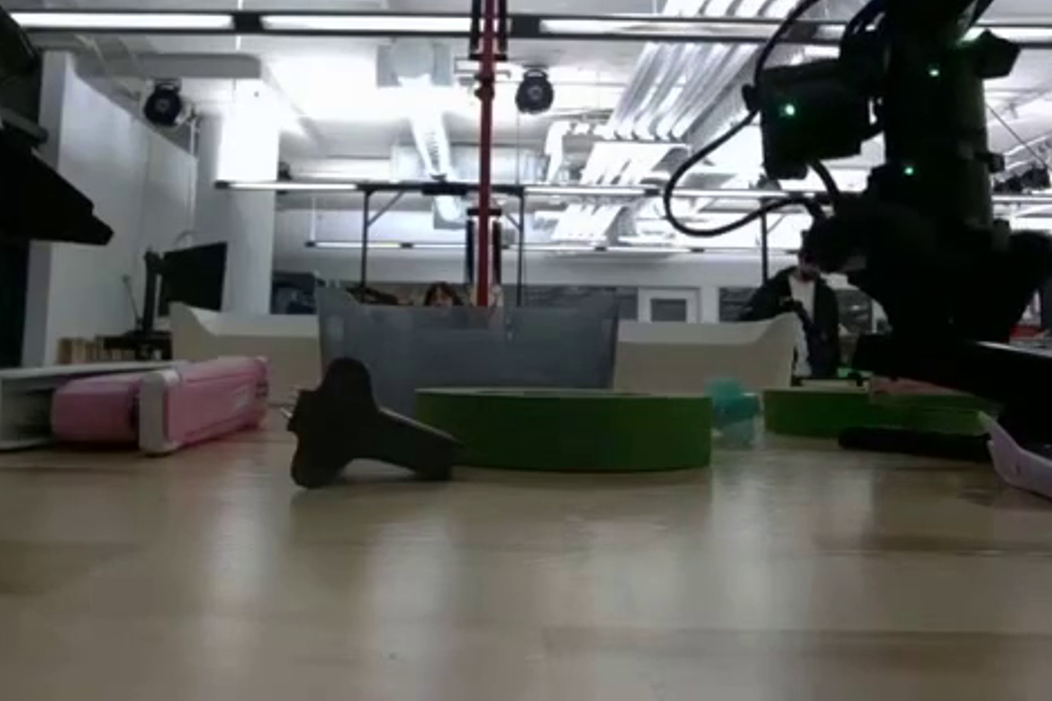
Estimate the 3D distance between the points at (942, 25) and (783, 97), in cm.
9.7
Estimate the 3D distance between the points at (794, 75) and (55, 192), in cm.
46.0
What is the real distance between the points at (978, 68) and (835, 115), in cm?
8.8
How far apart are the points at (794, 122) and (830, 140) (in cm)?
2.6
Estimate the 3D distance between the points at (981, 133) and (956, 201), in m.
0.048
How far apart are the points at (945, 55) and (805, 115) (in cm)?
8.4
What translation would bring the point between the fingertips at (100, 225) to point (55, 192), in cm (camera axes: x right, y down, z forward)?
-0.4, -1.4, -3.6
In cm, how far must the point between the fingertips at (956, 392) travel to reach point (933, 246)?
10.4
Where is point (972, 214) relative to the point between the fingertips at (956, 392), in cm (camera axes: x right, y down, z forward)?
-0.2, -10.6, -1.8
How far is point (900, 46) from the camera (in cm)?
48.2
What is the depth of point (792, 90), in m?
0.487
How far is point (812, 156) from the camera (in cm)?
49.0
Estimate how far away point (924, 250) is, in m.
0.397
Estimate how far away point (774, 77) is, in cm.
50.7
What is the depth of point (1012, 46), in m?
0.440
